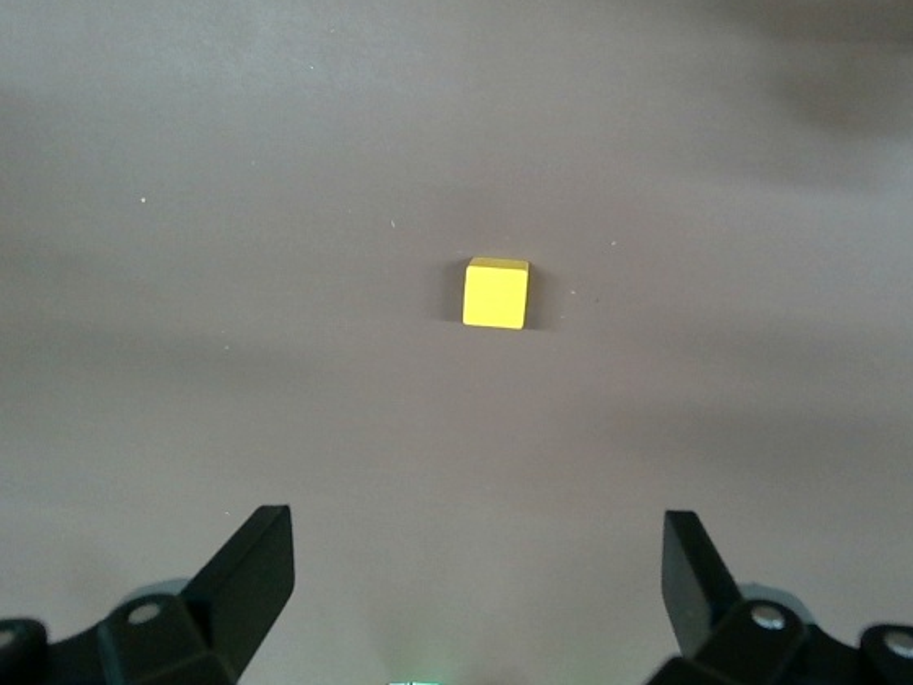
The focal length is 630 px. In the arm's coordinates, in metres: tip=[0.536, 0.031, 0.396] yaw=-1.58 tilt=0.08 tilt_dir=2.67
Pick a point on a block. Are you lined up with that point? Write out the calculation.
Block: pixel (496, 294)
Where the gripper would land: (523, 289)
Offset right in the picture ≈ -0.021 m
Offset up in the picture ≈ -0.004 m
Picture right, in the arm's axes = (cos(yaw), sin(yaw)) = (cos(-1.58), sin(-1.58)) = (-0.009, -1.000)
Picture up, in the arm's axes = (-sin(yaw), cos(yaw)) = (1.000, -0.009)
Move = offset right × picture right + offset up × picture up = -0.021 × (-0.009, -1.000) + (-0.004) × (1.000, -0.009) = (-0.004, 0.021) m
New position = tip + move = (0.536, 0.031) + (-0.004, 0.021) = (0.532, 0.052) m
Distance to move = √((-0.004)² + 0.021²) = 0.021 m
Lined up (within 0.02 m)? 0.021 ≥ 0.02, so no
